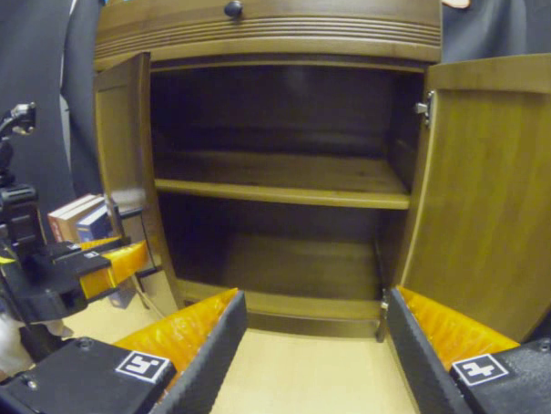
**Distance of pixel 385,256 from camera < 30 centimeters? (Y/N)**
N

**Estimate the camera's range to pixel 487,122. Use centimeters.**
20.1 centimeters

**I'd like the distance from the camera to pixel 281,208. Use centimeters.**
84.8 centimeters

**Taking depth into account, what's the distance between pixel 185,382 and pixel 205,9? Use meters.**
0.483 meters

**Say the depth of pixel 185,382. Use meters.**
0.077 meters

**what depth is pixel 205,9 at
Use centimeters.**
33.6 centimeters

